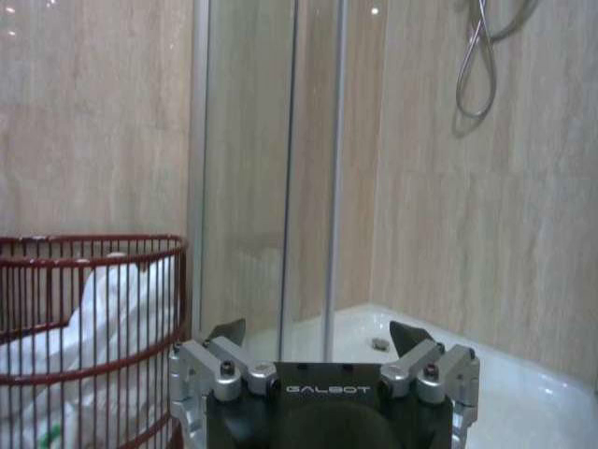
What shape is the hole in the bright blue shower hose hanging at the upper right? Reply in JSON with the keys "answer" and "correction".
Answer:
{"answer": null, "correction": "The hose at the upper right is silver, not bright blue, and it simply hangs in a loop."}
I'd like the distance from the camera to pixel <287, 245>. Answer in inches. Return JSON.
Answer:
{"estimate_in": 21.4}
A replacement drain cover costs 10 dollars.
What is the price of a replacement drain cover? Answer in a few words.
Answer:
10 dollars
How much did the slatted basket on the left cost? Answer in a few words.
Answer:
Can't tell from the photo
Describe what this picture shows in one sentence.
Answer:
A robot gripper points into a bathroom corner with a glass-sided shower, a white shower tray, stone-look walls and a reddish-brown slatted basket holding white material.
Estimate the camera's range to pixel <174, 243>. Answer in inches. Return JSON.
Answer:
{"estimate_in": 29.0}
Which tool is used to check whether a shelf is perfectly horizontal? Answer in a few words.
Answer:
A spirit level
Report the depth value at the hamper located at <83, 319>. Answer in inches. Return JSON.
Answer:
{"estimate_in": 19.2}
